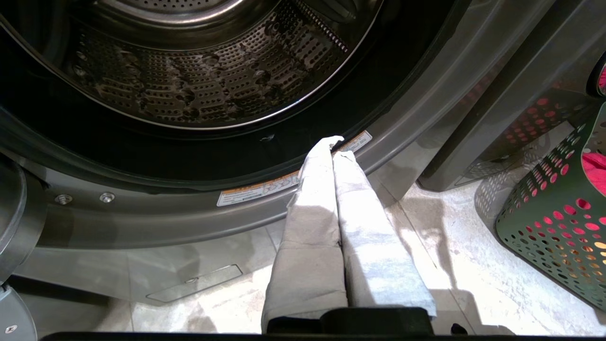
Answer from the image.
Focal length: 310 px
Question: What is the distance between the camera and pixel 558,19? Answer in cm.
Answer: 38.3 centimeters

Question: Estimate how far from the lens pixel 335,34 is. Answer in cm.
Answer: 48.3 centimeters

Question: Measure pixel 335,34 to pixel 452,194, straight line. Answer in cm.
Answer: 53.9 centimeters

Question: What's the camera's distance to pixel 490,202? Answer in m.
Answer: 0.791 meters

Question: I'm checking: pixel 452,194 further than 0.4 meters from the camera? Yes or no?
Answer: yes

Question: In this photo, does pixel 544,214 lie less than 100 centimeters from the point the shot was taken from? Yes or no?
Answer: yes

